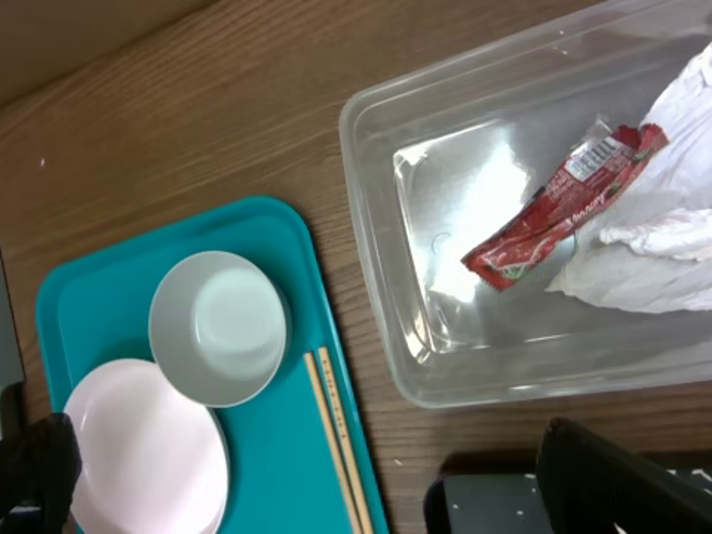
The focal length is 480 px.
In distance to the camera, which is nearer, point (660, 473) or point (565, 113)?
point (660, 473)

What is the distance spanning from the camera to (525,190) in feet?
1.167

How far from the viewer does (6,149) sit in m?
0.483

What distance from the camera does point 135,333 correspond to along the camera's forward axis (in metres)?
0.436

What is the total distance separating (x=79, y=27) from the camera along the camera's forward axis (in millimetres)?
401

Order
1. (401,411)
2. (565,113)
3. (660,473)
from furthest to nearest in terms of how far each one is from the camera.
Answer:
(401,411), (565,113), (660,473)

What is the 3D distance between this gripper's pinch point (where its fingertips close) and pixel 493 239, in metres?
0.273

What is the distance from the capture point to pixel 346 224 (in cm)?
38.9

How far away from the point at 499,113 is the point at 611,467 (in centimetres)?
32.1

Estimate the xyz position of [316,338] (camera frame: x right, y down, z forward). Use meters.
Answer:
(-0.033, 0.059, 0.392)

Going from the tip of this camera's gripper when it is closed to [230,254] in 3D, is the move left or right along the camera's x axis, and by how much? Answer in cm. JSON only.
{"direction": "left", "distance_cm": 8.9}

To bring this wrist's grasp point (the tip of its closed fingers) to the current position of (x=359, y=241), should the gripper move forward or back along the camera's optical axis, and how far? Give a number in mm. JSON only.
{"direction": "forward", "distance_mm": 185}

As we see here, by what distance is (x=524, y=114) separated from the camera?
0.356 m

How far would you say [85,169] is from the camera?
0.456m

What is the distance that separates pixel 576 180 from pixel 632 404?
15.4 centimetres

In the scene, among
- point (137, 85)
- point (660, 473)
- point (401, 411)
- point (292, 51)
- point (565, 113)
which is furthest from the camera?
point (137, 85)

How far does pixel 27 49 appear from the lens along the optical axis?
409 millimetres

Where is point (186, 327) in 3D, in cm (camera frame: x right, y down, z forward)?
(-14.6, 5.2, 40.1)

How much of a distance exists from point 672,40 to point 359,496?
0.382m

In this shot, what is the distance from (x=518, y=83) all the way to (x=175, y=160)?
0.293 m

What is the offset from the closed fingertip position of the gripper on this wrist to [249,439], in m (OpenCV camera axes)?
(-0.081, 0.114, 0.312)

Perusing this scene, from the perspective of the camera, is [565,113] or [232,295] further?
[232,295]

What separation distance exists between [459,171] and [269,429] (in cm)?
25.9

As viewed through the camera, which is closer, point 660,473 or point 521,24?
point 660,473

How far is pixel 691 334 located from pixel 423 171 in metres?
0.204

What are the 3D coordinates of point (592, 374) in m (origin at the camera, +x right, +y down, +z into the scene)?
(0.147, 0.067, 0.316)

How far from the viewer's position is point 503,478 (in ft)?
1.156
